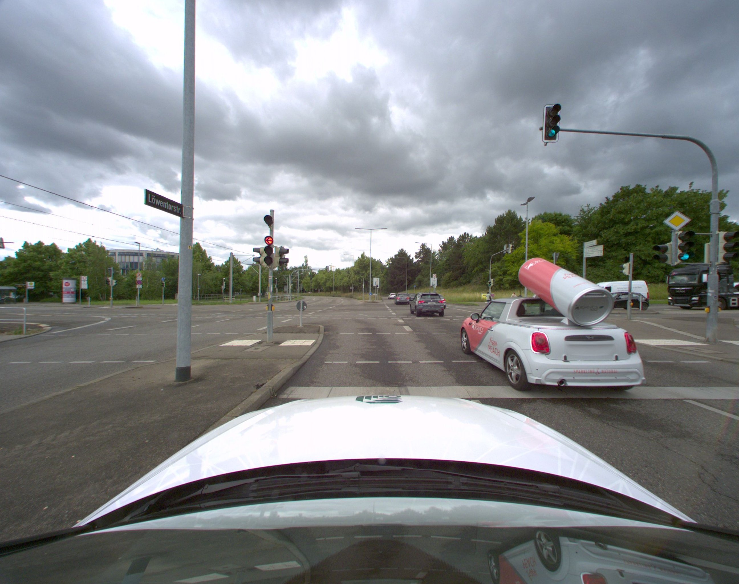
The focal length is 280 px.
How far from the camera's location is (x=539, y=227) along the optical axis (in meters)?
46.4

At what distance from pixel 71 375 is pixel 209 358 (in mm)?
2220

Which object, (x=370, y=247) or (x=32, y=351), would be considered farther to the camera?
(x=370, y=247)

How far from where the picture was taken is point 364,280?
52468mm

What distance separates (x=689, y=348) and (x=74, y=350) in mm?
16152

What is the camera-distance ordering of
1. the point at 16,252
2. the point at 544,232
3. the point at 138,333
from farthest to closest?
the point at 16,252, the point at 544,232, the point at 138,333

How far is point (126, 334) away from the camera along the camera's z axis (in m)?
10.7

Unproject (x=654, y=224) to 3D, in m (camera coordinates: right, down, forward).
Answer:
(41.84, -9.66, 41.30)

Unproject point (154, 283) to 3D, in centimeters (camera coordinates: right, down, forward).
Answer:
(-3619, -118, 4550)

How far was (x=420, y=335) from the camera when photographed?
9.57 meters

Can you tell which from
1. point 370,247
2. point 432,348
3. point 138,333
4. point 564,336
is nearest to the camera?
point 564,336

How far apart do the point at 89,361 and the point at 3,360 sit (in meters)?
2.20

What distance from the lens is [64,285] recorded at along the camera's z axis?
44329 millimetres

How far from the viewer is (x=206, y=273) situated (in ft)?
170

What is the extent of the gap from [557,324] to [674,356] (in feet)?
16.2

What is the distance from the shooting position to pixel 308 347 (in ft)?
24.7

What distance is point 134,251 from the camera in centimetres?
6926

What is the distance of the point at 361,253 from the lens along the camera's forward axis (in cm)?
6310

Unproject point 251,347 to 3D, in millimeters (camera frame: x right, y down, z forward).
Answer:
(-3366, 1534, 7542)

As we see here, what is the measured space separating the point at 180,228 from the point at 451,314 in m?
16.8

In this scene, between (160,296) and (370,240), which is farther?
(160,296)

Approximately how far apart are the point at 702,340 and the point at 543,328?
823 centimetres

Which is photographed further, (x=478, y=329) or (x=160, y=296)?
(x=160, y=296)
